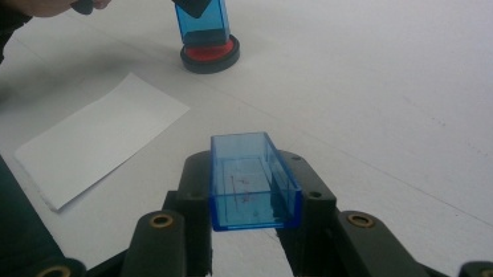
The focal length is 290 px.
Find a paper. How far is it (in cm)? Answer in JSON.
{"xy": [88, 145], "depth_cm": 27.6}
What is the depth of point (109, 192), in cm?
23.6
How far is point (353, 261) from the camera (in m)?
0.06
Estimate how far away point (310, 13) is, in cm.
36.8
